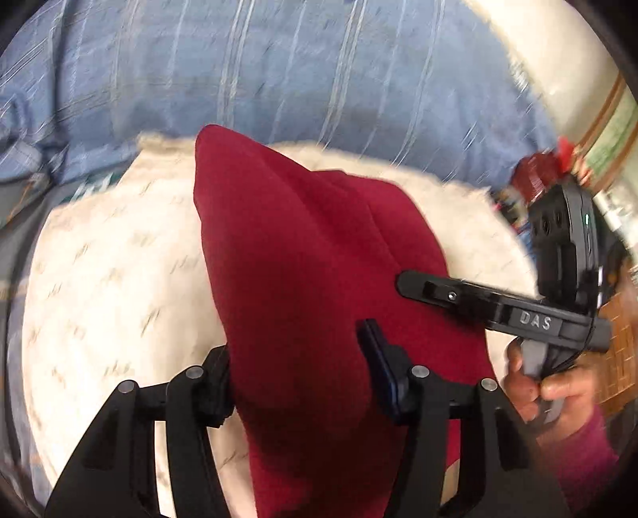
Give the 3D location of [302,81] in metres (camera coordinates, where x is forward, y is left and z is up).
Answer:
(0.260, 0.007, 0.236)

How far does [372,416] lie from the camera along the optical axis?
0.261 feet

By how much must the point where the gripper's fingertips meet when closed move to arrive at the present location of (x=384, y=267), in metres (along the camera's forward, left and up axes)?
(0.020, -0.049, 0.031)

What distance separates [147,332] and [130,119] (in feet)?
0.851

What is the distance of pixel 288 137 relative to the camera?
31.3 cm

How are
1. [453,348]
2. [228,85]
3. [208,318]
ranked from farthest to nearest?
[228,85], [208,318], [453,348]

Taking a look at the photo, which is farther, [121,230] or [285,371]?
[121,230]

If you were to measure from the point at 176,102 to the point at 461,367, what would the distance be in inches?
14.71

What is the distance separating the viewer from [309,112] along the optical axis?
29.2cm

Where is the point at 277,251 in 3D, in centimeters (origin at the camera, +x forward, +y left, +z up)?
(9.9, 1.2, 0.4)

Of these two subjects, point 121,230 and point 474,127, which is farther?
point 474,127

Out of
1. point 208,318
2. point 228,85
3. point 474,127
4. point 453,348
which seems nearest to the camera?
point 453,348

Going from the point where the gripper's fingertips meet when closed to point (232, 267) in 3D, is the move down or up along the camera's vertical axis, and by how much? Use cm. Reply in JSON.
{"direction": "up", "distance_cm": 3.2}

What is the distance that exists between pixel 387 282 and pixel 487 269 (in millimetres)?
277

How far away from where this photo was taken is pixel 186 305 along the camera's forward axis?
0.545 feet

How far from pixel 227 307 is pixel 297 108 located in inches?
11.53

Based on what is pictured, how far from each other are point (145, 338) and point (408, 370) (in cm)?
16.6

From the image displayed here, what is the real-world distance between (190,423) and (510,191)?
820mm

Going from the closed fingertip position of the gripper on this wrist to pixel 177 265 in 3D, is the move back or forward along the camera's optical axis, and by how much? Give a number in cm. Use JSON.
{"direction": "forward", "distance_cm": 4.9}

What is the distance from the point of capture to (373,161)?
14.82 inches

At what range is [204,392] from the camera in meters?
0.070

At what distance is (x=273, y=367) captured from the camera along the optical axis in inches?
3.24

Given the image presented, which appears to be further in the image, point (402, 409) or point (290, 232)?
point (290, 232)

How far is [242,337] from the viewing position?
0.286 ft

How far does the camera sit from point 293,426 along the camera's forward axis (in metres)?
0.074

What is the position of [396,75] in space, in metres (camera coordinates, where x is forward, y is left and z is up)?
(0.283, -0.138, 0.290)

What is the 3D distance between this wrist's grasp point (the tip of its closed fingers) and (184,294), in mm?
102
